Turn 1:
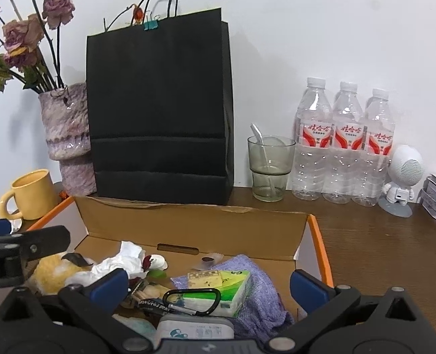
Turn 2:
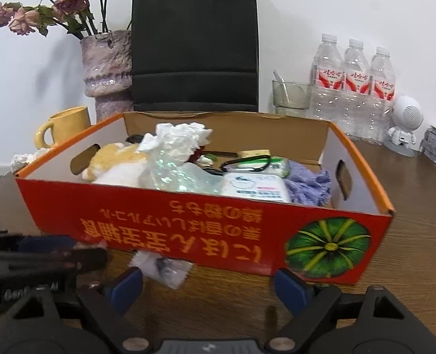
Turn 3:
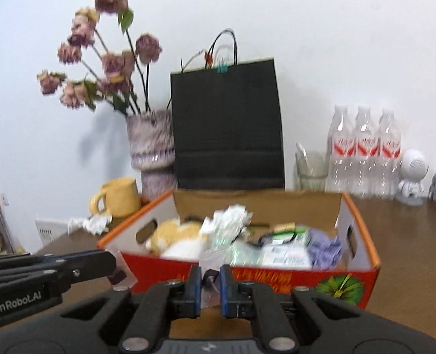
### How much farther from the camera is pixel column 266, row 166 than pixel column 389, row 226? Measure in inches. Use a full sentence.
Depth-wise, pixel column 266, row 166 exceeds pixel column 389, row 226 by 5.6 inches.

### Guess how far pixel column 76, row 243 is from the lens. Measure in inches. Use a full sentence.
The distance from the camera to pixel column 76, row 243 is 17.9 inches.

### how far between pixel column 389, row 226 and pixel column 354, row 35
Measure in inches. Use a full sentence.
Taking depth into account, pixel column 389, row 226 and pixel column 354, row 35 are 18.5 inches apart.

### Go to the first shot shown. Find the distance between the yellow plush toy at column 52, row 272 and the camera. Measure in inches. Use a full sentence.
Relative to the camera, the yellow plush toy at column 52, row 272 sits at a depth of 7.8 inches.

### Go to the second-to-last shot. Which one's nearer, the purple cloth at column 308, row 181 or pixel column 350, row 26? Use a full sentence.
Of the purple cloth at column 308, row 181 and pixel column 350, row 26, the lower depth value goes to the purple cloth at column 308, row 181.

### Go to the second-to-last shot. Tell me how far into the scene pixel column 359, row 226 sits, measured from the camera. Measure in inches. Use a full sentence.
Seen from the camera, pixel column 359, row 226 lies at a depth of 5.4 inches.

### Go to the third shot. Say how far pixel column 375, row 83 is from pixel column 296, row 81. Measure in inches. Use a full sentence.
The distance from pixel column 375, row 83 to pixel column 296, row 81 is 8.2 inches.

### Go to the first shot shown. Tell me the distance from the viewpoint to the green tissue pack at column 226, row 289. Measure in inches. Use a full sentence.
The depth of the green tissue pack at column 226, row 289 is 7.9 inches.

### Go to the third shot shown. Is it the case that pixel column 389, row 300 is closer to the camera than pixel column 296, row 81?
yes

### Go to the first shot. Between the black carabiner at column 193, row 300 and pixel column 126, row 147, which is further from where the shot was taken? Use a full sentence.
Comparing pixel column 126, row 147 with the black carabiner at column 193, row 300, the object at greater depth is pixel column 126, row 147.

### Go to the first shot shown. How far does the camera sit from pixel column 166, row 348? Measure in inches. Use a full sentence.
The photo places pixel column 166, row 348 at a depth of 1.9 inches.

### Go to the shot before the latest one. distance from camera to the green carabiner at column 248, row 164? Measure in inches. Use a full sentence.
The camera is separated from the green carabiner at column 248, row 164 by 10.0 inches.

